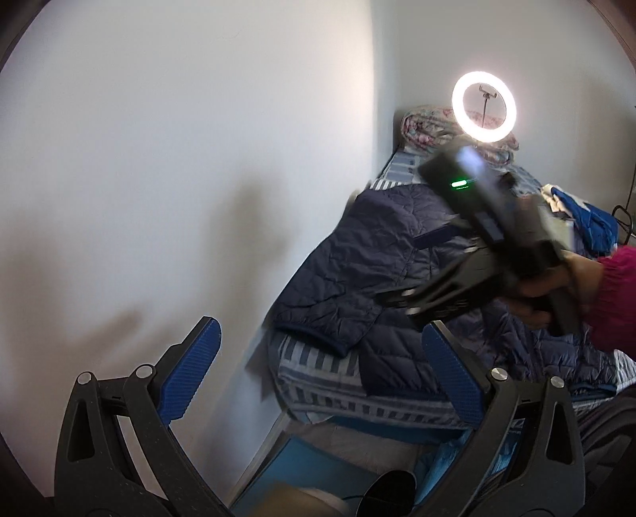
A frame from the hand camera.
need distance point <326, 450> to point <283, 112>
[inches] ~23.3 in
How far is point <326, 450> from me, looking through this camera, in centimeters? ~38.1 cm
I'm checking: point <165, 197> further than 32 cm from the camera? No
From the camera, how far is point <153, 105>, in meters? ~0.112 m
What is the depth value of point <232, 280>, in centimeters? ~23.9 cm
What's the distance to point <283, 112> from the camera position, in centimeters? ~25.8 cm
